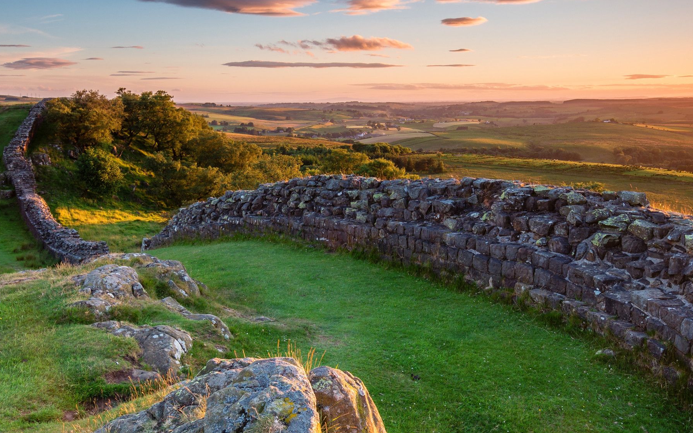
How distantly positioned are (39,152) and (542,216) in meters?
40.1

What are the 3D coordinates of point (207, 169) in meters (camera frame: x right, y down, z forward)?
(-13.16, -4.37, 45.36)

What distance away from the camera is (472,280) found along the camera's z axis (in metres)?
11.3

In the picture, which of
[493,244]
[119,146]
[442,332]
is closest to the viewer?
[442,332]

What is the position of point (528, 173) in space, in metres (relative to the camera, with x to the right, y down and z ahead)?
(17.41, -4.10, 48.37)

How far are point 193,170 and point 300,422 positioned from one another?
43.3m

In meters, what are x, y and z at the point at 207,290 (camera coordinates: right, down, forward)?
(-3.42, 1.82, 11.66)

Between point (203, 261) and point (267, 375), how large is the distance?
468 inches

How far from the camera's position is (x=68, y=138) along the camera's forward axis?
4195 cm

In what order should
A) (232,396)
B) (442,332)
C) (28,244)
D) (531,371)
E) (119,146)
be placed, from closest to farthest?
(232,396)
(531,371)
(442,332)
(28,244)
(119,146)

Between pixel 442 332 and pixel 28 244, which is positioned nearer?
pixel 442 332

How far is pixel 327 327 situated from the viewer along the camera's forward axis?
9.67 m

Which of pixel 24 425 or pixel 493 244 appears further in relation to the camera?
pixel 493 244

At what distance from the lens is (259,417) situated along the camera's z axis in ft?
11.1

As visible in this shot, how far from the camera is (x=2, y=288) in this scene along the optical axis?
9.65 m

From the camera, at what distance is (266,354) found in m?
8.22

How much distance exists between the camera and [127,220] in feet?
117

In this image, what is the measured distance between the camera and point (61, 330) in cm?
765

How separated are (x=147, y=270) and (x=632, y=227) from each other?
9936mm

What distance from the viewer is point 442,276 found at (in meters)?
11.9

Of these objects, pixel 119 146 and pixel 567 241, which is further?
pixel 119 146

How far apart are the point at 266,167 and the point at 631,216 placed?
134 feet

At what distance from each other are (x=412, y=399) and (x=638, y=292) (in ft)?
14.1
